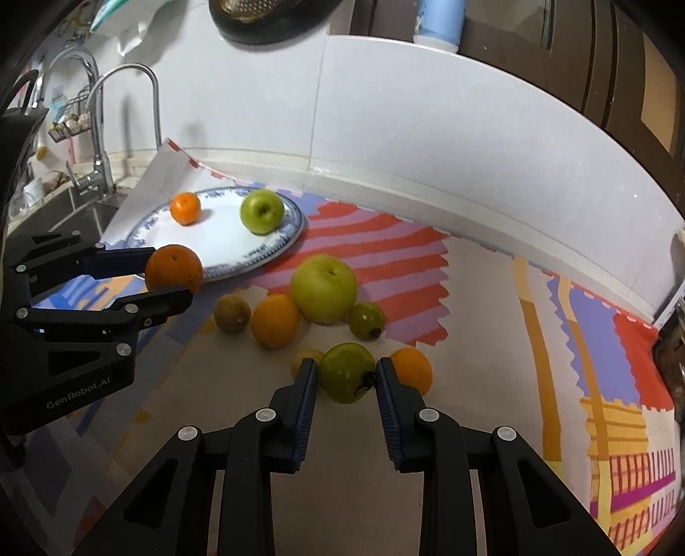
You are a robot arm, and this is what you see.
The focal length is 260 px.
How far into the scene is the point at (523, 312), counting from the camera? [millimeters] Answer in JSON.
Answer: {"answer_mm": 250}
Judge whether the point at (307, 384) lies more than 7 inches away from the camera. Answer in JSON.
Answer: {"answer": false}
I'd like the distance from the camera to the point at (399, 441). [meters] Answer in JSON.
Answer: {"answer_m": 0.068}
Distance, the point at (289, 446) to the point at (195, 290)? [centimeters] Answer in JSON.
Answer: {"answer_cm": 12.3}
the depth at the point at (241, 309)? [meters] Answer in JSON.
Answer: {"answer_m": 0.177}
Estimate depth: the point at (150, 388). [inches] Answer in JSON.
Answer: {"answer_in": 5.3}
